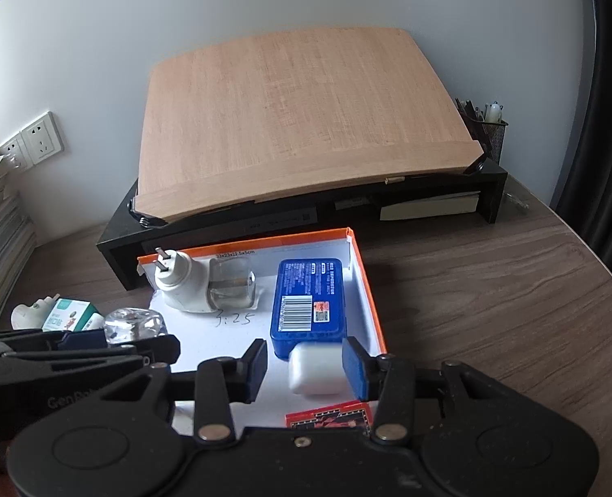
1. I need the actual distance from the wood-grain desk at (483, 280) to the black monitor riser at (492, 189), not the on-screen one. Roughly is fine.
0.12 meters
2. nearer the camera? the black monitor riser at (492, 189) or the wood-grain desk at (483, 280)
the wood-grain desk
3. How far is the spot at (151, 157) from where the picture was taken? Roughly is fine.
0.30 meters
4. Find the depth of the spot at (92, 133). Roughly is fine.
0.39 meters
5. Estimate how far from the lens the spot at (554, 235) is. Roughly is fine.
0.31 meters
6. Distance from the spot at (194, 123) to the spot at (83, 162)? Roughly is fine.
0.28 meters
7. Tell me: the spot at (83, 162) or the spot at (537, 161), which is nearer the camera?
the spot at (83, 162)
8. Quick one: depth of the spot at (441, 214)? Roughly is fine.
0.36 meters
